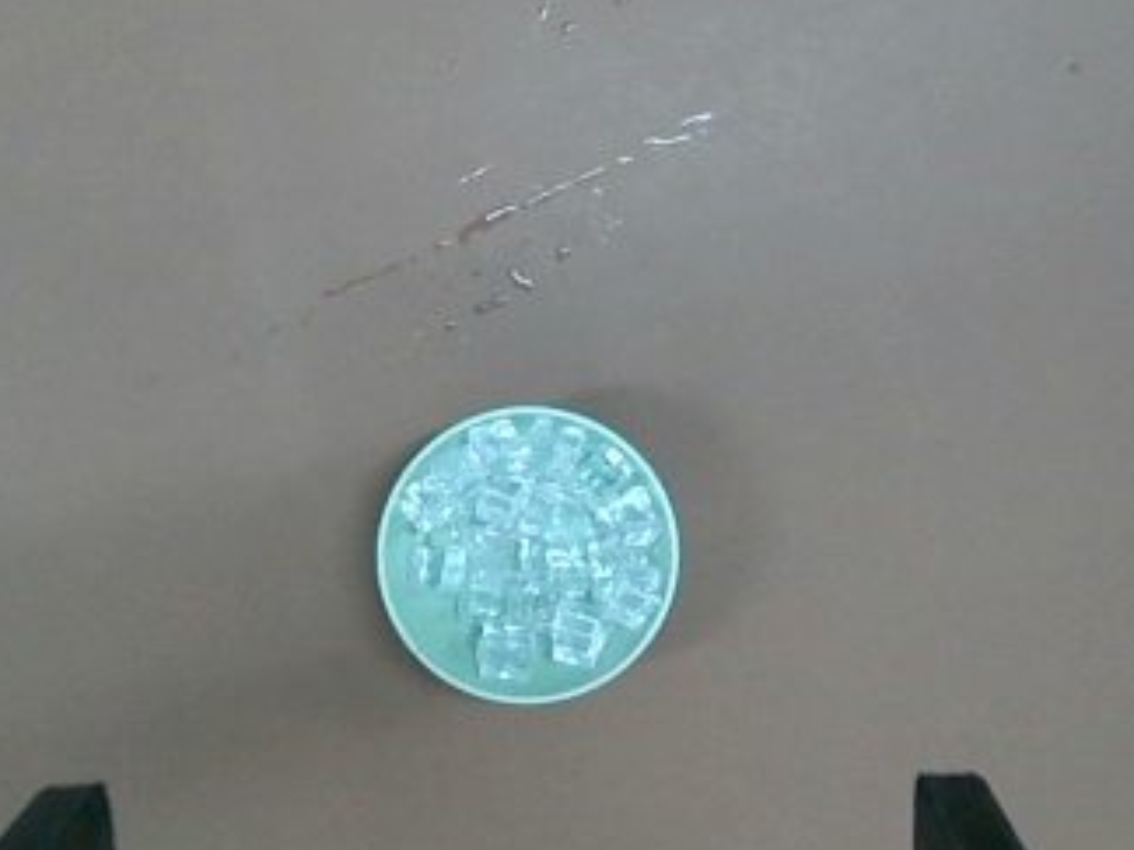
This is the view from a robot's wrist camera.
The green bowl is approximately 13.6 cm in width.
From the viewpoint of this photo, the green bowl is 61.7 cm away.
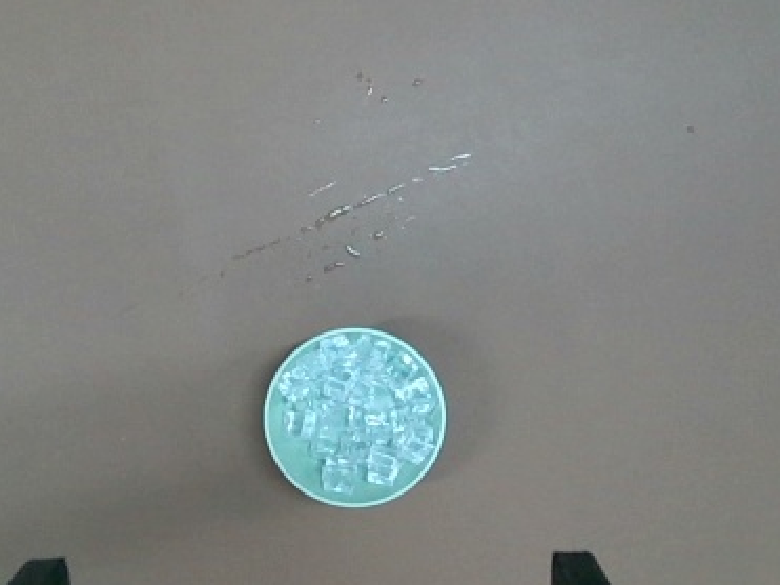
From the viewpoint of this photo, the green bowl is 61.6 cm away.
